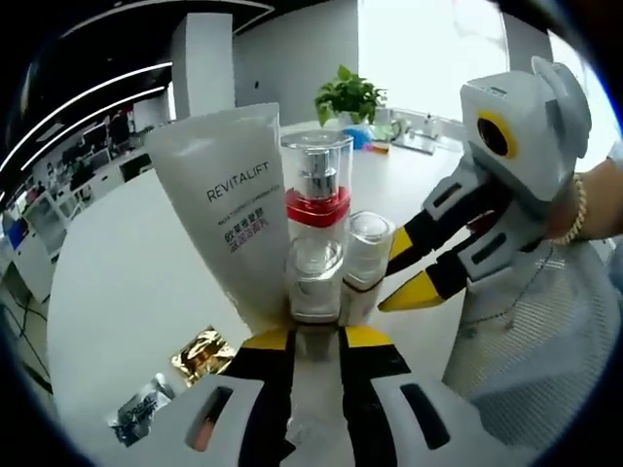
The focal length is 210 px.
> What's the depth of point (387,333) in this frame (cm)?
17.8 cm
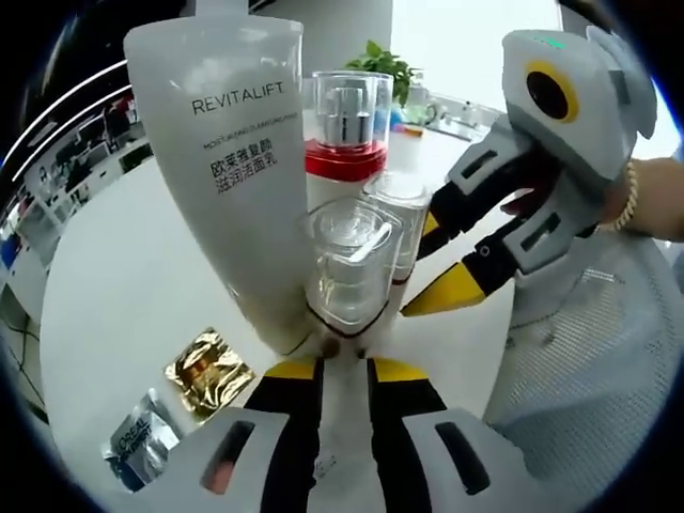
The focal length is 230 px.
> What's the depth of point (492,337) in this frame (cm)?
16.1 cm
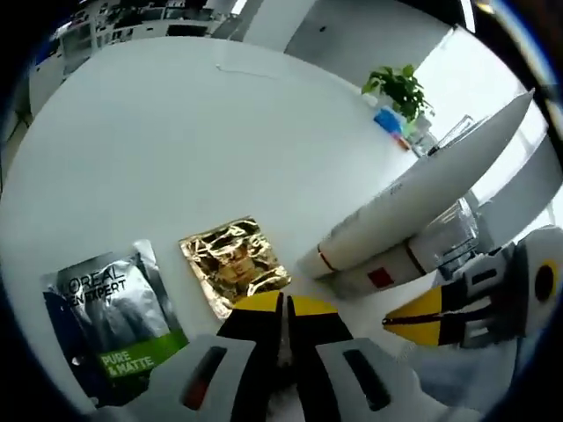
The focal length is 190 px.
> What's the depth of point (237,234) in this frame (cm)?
13.9 cm
